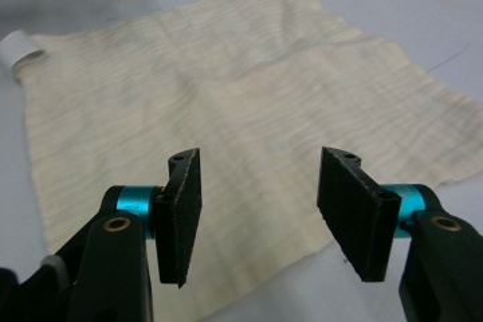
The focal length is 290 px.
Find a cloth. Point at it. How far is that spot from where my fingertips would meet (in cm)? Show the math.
Where the fingertips would meet: at (253, 177), depth: about 11.2 cm
Cloth: at (228, 94), depth: about 22.3 cm
Forward = object depth - fingertip depth = 22.3 - 11.2 = 11.1 cm
Right of the fingertips: about -1.0 cm
Down from the fingertips: about -5.7 cm
Distance = sqrt(forward^2 + right^2 + down^2) = sqrt(11.1^2 + (-1.0)^2 + (-5.7)^2) = 12.5 cm
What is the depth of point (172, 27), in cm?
28.8
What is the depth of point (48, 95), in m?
0.238
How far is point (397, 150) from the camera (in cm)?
18.2
